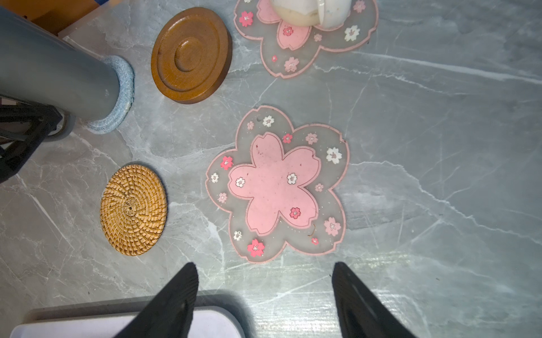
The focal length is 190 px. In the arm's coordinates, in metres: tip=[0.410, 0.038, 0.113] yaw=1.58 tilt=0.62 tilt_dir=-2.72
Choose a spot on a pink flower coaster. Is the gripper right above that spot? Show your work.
Pink flower coaster: pixel (273, 180)
Spot straight below the gripper: (294, 229)
Error right in the picture ≈ -0.021 m
Error up in the picture ≈ 0.046 m
Picture right, in the arm's axes = (cos(yaw), sin(yaw)) = (cos(1.58), sin(1.58)) = (-0.009, 1.000)
Picture up, in the arm's axes = (-sin(yaw), cos(yaw)) = (-1.000, -0.009)
Move = error right · picture right + error up · picture up = -0.021 · (-0.009, 1.000) + 0.046 · (-1.000, -0.009) = (-0.046, -0.021) m
Target = tip + move = (0.410, 0.038) + (-0.046, -0.021) = (0.364, 0.017) m
Length of the move = √((-0.046)² + (-0.021)²) = 0.051 m
Lined up (within 0.02 m)? 0.051 ≥ 0.02, so no
